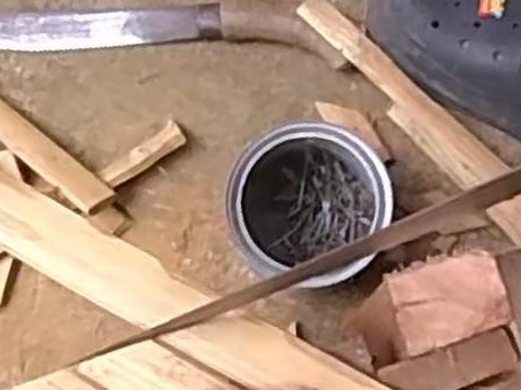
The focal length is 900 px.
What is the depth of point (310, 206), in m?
0.58
